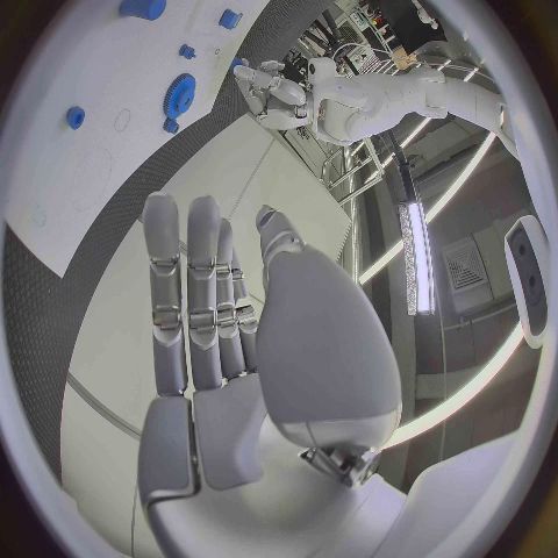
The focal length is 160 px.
Q: Taking depth into account, what's the distance between the surface at (187, 144) and the surface at (299, 215)? [cm]
A: ~98.0cm
Q: Say how far the surface at (288, 198) is from the surface at (236, 126). [cm]
A: ~59.1cm
Q: Please report the distance between the lens and the surface at (255, 176). [cm]
A: ~101.8cm
Q: At what distance from the camera does the surface at (299, 215) appear? [cm]
A: ~118.6cm
Q: Depth reading at the surface at (288, 198)? [cm]
A: ~114.0cm
Q: Say the depth of the surface at (236, 126). [cm]
A: ~91.4cm
Q: how far away is the surface at (380, 228) from the camera in this shot
[cm]
A: ~245.2cm
